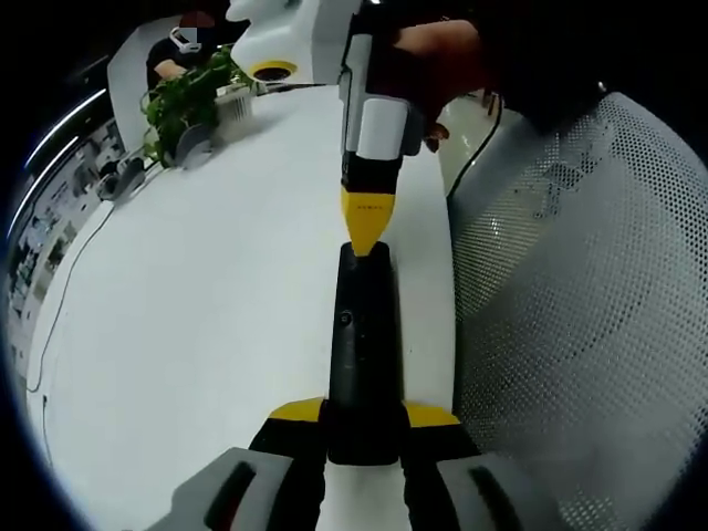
### What's the distance from my viewpoint to the remote control at pixel column 362, row 355? Answer in cm. No need to be exact. Number only.
12

### What's the depth of point column 507, row 235 in this frame? Answer in cm. No need to be exact. Number only.
15

### Let me know the depth of point column 529, row 133. Answer in cm. No need to be exact. Number only.
13

### How far is point column 185, row 266 from where the picture was taken? Answer in cm. No need to be exact. Number only.
18

### Estimate the camera's range to point column 259, row 352. Answer in cm. No need to be exact. Number only.
14

### What's the 3D distance the remote control at pixel column 362, row 355 to point column 185, row 266? Answer in cm. No need to be exact. Number only.
20

### Point column 467, row 407 — depth? Answer in cm. No need to be exact. Number only.
13

### From the camera, how far is point column 218, row 368? Answer in cm. No need to be exact. Number only.
13

